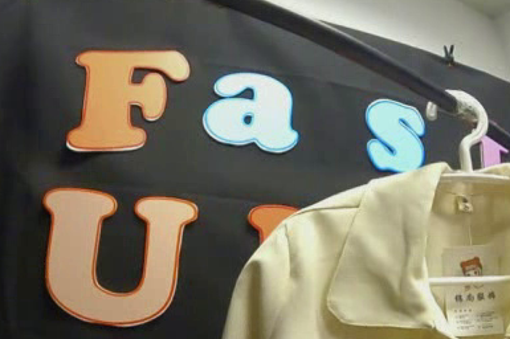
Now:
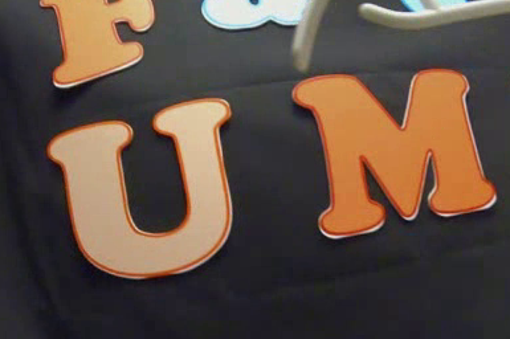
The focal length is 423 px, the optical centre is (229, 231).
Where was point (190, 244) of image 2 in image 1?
[134, 307]
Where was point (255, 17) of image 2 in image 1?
[242, 136]
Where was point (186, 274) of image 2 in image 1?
[124, 329]
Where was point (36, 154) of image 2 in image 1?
[31, 193]
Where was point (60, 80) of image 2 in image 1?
[72, 142]
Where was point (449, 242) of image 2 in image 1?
out of view
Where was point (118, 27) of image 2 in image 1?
[132, 109]
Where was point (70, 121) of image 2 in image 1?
[70, 180]
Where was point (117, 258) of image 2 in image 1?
[73, 301]
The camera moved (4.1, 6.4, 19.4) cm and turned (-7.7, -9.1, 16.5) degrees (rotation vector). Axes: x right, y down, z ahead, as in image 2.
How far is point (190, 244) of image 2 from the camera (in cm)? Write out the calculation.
Match in image 1: (134, 307)
Lens distortion: too large to triangulate
Depth by eye ≈ 67.5 cm
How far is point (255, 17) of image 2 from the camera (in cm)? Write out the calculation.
Match in image 1: (242, 136)
Lens distortion: too large to triangulate
Depth by eye ≈ 71.0 cm
